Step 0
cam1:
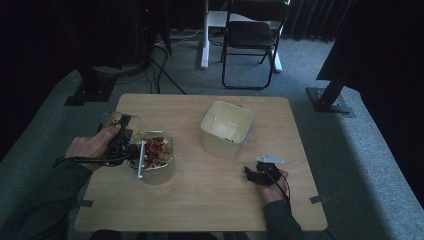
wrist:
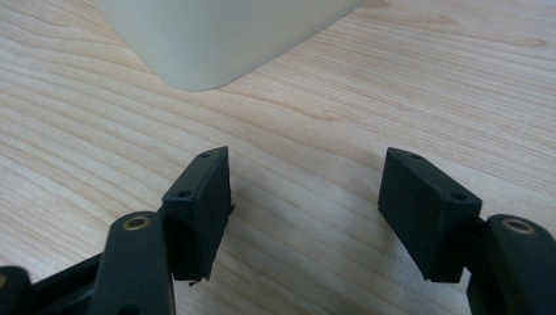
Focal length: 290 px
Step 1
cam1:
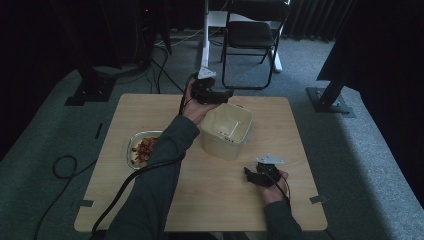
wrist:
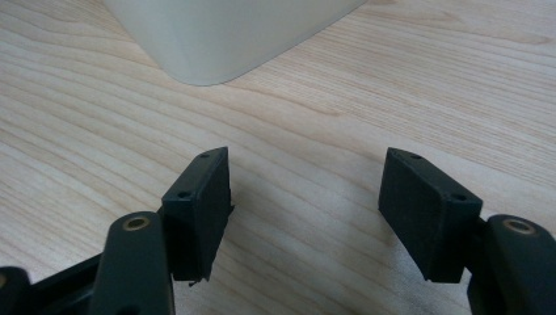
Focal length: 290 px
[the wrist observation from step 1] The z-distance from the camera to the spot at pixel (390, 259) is 10.0 cm.
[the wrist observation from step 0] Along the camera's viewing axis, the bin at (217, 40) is 11.8 cm out.
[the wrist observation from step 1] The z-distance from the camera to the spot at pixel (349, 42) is 15.7 cm.
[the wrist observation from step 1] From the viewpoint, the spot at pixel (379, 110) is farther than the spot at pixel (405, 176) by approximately 5.3 cm.
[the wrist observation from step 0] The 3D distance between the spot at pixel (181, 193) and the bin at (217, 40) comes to 7.7 cm.
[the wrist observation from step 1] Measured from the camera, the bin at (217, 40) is 11.9 cm away.
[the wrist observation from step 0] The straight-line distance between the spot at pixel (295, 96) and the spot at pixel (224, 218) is 7.0 cm.
